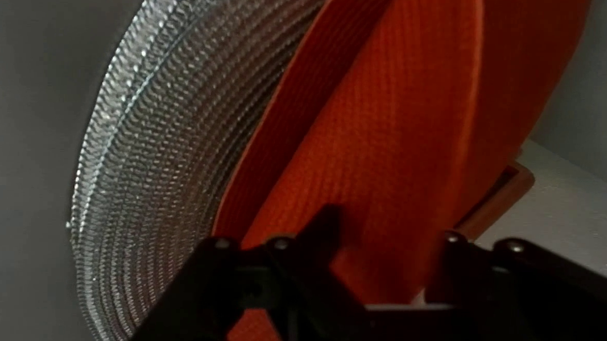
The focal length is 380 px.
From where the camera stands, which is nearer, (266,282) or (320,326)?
(320,326)

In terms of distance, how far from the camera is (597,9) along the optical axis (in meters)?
0.376

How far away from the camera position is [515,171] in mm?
510

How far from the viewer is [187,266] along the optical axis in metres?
0.111

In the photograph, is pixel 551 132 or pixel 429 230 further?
pixel 551 132

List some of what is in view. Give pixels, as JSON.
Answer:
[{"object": "disc", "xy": [192, 131]}]

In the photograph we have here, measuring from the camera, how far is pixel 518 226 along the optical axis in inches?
20.43

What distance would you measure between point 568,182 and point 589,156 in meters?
0.041

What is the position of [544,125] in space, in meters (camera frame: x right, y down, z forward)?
(0.330, -0.061, 0.526)

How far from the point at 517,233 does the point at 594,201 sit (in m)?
0.104

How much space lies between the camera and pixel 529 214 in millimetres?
521

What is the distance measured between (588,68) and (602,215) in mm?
194

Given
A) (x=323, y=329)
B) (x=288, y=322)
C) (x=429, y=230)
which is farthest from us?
(x=429, y=230)

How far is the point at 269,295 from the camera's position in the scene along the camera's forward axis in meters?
0.118

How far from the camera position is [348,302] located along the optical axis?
89 mm

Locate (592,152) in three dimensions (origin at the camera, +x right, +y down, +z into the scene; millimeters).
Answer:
(373, -24, 496)

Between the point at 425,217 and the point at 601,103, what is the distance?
437 mm

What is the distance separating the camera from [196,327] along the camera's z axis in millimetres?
89
